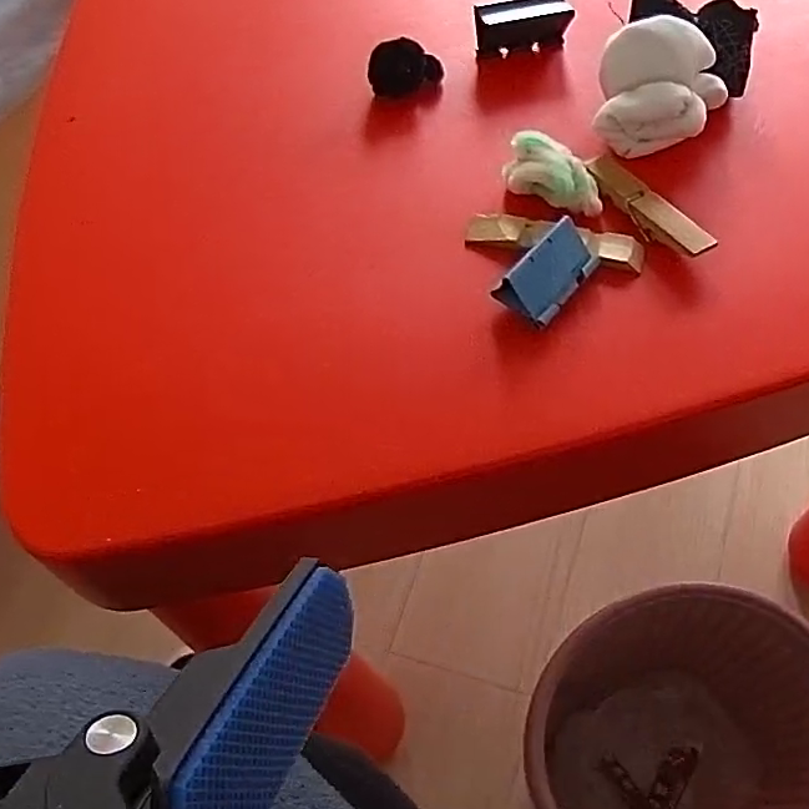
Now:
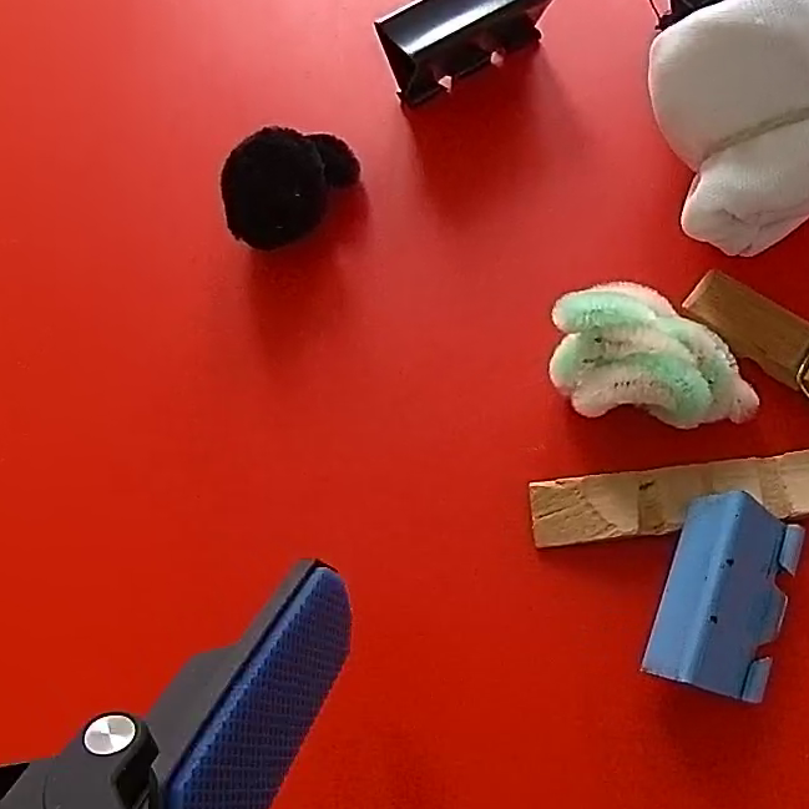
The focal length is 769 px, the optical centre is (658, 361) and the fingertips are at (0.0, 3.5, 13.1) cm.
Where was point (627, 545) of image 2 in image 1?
[509, 251]
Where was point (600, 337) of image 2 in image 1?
[527, 150]
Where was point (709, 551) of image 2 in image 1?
[543, 238]
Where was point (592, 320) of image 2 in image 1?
[527, 142]
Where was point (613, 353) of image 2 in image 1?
[530, 157]
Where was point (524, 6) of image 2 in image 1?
[556, 20]
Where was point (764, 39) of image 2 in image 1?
[654, 39]
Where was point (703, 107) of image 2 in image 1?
[618, 70]
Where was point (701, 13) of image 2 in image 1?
[630, 24]
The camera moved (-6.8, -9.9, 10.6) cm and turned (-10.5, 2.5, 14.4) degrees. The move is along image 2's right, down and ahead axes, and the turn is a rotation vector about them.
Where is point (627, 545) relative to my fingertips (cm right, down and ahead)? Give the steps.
Same point in image 1: (509, 251)
Lens distortion: small
Without the rotation = (509, 251) rotated by (10.5, -2.5, -14.4) degrees = (425, 149)
Disparity in y = 149 - 545 = -396 px
Pixels from centre = 149 - 361 = -212 px
Depth = (focal length * move down - pixels from centre * move ahead) / disparity = (769 * (-9.9) - (-212) * 10.6) / (-396) = (-7613.1 - (-2247.2)) / (-396) = -5365.9 / (-396) = 13.6 cm
Right of the camera = (x - centre x) * depth / focal length = (627 - 658) * 13.6 / 769 = -0.5 cm
Down from the camera = (y - centre y) * depth / focal length = (545 - 361) * 13.6 / 769 = 3.3 cm
Offset = (right, down, depth) - fingertips = (-0.5, 3.3, 13.6) - (0.0, 3.5, 13.1) = (-0.5, -0.2, 0.5) cm
Between the fingers? yes
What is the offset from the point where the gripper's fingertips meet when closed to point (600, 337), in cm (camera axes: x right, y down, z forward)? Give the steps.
Same point in image 1: (527, 150)
Lens distortion: small
Without the rotation = (527, 150) rotated by (10.5, -2.5, -14.4) degrees = (412, 35)
Disparity in y = 35 - 337 = -302 px
Pixels from centre = 35 - 361 = -326 px
Depth = (focal length * move down - pixels from centre * move ahead) / disparity = (769 * (-9.9) - (-326) * 10.6) / (-302) = (-7613.1 - (-3455.6)) / (-302) = -4157.5 / (-302) = 13.8 cm
Right of the camera = (x - centre x) * depth / focal length = (600 - 658) * 13.8 / 769 = -1.0 cm
Down from the camera = (y - centre y) * depth / focal length = (337 - 361) * 13.8 / 769 = -0.4 cm
Offset = (right, down, depth) - fingertips = (-1.0, -0.4, 13.8) - (0.0, 3.5, 13.1) = (-1.0, -3.9, 0.7) cm
Between the fingers? no
